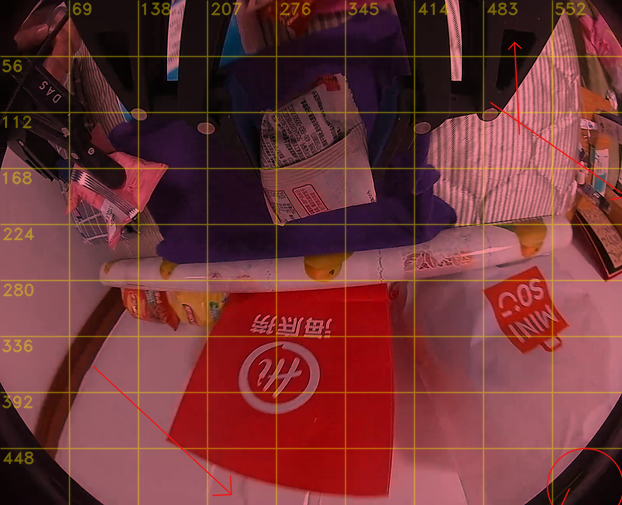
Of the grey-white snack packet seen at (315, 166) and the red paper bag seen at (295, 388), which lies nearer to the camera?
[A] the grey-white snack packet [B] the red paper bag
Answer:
A
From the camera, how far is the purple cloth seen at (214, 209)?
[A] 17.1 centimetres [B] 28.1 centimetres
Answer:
B
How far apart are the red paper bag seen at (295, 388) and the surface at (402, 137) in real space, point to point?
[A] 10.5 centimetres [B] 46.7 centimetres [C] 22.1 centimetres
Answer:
C
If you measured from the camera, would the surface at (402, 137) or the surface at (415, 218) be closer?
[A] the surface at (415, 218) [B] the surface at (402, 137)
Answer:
B
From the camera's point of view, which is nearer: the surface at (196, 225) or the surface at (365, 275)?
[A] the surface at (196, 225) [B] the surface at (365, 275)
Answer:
B
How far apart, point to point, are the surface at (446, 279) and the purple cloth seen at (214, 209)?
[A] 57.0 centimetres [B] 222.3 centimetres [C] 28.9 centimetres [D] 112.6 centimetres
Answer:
C
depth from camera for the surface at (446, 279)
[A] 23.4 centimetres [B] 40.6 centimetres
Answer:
A
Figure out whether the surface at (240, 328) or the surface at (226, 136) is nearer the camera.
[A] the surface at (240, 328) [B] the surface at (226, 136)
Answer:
B
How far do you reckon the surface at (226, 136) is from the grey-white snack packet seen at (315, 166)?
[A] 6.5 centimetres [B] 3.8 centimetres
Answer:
B
